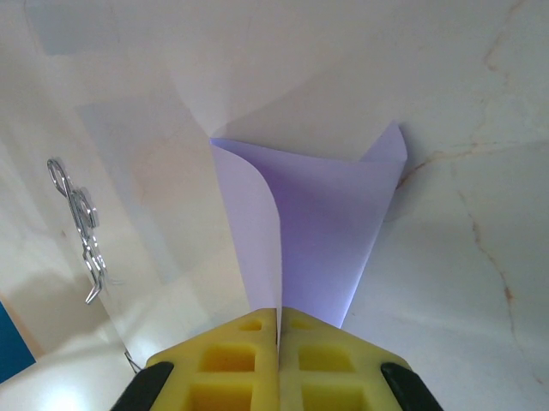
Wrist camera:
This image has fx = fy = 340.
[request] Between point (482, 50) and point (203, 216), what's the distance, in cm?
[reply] About 13.5 centimetres
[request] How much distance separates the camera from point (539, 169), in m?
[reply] About 0.062 metres
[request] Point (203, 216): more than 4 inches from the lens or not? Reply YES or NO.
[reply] YES
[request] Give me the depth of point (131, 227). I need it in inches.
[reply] About 10.8 inches
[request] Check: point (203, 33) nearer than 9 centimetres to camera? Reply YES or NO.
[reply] NO
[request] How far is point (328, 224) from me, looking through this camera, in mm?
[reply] About 102 millimetres
